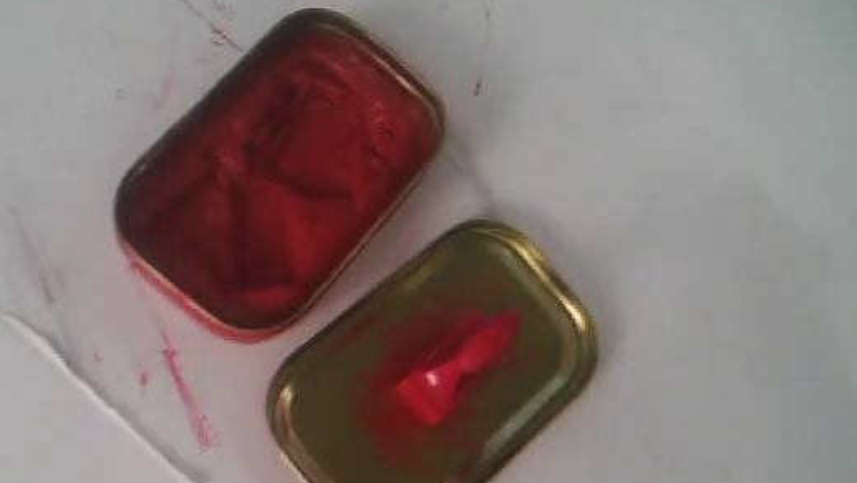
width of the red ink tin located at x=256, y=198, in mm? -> 81 mm
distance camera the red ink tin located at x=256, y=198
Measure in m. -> 0.316 m
